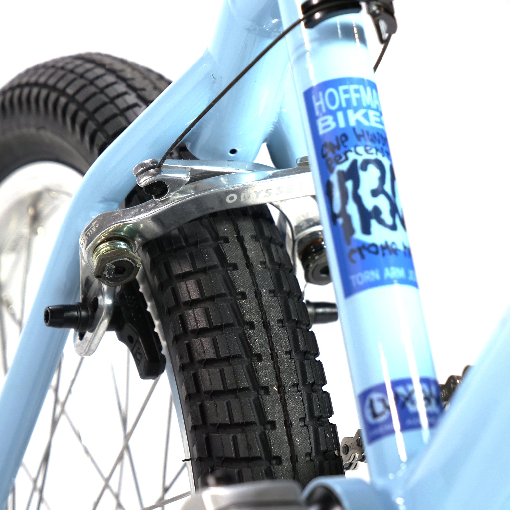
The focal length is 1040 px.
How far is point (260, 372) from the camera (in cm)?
41.6
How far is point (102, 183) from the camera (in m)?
0.43
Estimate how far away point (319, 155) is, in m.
0.33
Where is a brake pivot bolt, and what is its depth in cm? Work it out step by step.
Position in the image: (115, 262)
Endpoints: (96, 248), (135, 276)
Apparent span = √((135 - 96)² + (276 - 248)²) = 48 px
Physical span ≈ 1.9 cm
Distance = focal length · physical span / apparent span = 1040 · 1.9 / 48 = 41.2 cm
